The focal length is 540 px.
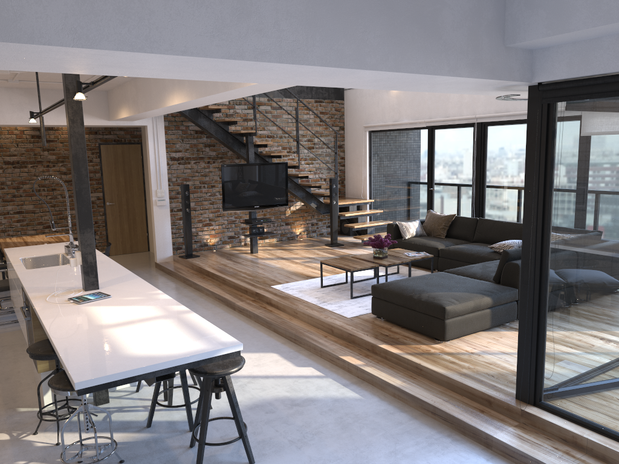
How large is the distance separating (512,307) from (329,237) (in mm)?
5744

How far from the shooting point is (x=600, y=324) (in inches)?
123

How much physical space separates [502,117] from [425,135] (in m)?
1.59

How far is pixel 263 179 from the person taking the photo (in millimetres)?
8802

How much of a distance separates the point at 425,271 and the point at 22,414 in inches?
202

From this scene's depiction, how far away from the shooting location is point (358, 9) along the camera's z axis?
2.41 metres

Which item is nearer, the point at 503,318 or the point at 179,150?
the point at 503,318

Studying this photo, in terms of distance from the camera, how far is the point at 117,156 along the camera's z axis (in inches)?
397

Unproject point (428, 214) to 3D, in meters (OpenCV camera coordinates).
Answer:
(1.84, -0.40, 8.28)

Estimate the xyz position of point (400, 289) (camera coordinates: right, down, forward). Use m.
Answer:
(0.87, 0.47, 5.12)

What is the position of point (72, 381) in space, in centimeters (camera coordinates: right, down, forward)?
(-106, 63, 240)

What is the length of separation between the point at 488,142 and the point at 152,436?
6363 mm

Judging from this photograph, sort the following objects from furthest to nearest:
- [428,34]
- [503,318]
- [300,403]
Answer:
[503,318] → [300,403] → [428,34]

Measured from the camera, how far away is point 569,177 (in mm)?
3175

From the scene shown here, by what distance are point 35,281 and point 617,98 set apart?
4.26 m

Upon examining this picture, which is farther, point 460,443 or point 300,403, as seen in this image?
point 300,403

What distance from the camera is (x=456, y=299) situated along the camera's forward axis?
4.74 meters

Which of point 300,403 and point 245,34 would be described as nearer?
point 245,34

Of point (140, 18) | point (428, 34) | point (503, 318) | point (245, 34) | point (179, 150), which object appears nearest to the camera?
point (140, 18)

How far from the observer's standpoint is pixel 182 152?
353 inches

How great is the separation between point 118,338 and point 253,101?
622 cm

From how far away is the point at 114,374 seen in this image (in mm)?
2452

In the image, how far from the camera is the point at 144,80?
6590 mm
